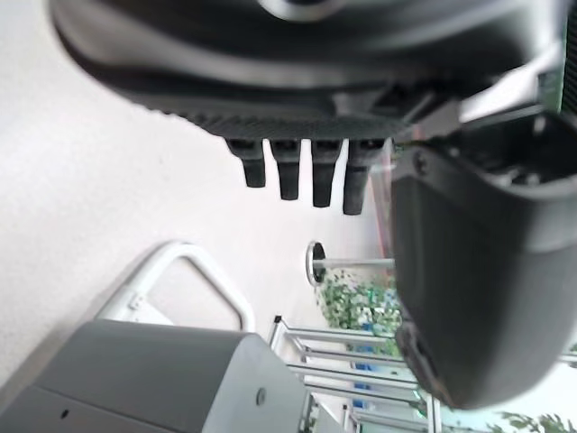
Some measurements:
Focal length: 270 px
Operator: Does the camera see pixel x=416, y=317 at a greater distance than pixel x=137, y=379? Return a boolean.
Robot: False
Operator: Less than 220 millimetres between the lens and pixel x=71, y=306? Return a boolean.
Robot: False
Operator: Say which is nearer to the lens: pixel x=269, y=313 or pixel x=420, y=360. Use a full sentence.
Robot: Measured from the camera, the closer of pixel x=269, y=313 and pixel x=420, y=360 is pixel x=420, y=360.
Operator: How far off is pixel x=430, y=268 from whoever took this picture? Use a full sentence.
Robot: Measured from the camera, pixel x=430, y=268 is 63 millimetres away.
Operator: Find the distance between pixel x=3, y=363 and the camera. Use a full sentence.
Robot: Looking through the camera, pixel x=3, y=363 is about 422 millimetres away.
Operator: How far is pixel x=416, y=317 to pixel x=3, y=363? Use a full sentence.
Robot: From pixel x=416, y=317 to pixel x=3, y=363 it is 643 millimetres.
